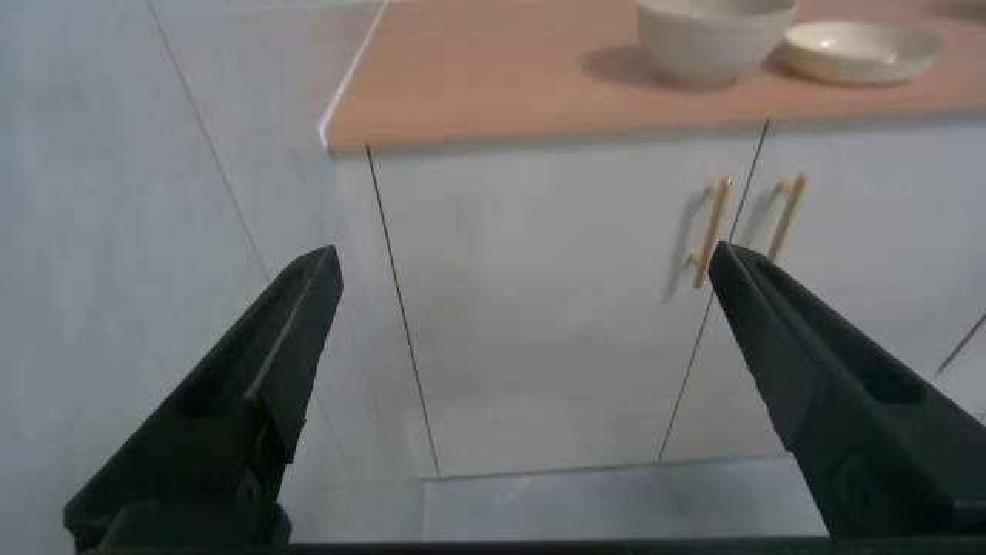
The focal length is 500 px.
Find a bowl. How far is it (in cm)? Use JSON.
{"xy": [710, 39], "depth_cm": 43.8}
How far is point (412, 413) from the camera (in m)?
0.75
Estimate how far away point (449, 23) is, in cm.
75.8
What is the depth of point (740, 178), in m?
0.53
